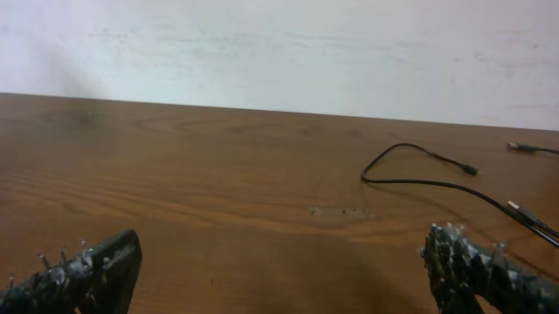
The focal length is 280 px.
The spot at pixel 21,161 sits 436 mm from the camera.
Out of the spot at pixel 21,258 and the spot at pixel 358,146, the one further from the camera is the spot at pixel 358,146.
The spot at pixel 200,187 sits 394 mm from the camera.
